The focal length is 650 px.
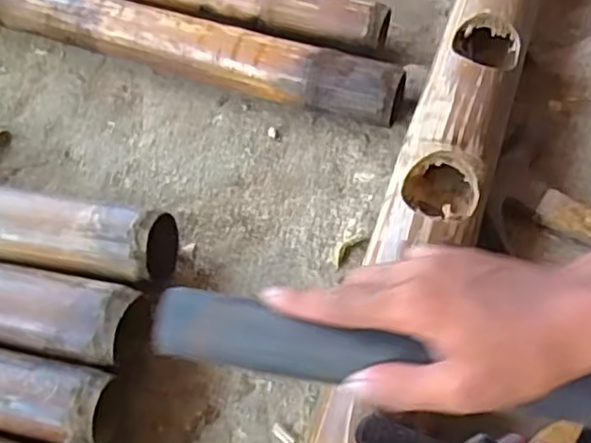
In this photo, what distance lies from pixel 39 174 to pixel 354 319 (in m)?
0.407

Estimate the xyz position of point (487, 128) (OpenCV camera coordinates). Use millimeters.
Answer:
(152, -74, 518)

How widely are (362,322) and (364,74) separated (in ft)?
1.015

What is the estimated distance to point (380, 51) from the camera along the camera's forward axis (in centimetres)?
64.7

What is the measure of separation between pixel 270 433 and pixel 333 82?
12.14 inches

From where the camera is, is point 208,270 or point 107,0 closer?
point 208,270

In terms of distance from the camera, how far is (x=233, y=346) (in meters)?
0.356

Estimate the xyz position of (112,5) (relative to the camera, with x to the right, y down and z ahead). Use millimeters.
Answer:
(-183, -217, 653)

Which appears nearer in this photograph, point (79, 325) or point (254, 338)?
point (254, 338)

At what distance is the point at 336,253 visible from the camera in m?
0.554

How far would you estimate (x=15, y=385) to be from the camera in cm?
44.6

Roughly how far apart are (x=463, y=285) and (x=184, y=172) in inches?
13.63

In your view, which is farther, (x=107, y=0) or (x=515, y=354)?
(x=107, y=0)

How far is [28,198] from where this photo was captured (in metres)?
0.520

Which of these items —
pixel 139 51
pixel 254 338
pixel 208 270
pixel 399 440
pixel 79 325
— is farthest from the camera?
pixel 139 51

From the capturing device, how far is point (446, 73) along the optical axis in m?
0.549

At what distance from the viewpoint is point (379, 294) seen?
334 mm

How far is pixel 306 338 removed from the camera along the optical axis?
0.352 meters

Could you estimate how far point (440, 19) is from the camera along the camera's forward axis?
70.2 cm

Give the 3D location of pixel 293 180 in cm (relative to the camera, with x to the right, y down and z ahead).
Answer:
(-0.2, -3.8, 60.3)

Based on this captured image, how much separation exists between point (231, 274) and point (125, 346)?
10.2 cm

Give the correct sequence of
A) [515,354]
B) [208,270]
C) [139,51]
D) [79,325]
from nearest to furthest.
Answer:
[515,354] < [79,325] < [208,270] < [139,51]

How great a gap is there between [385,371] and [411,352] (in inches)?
0.68
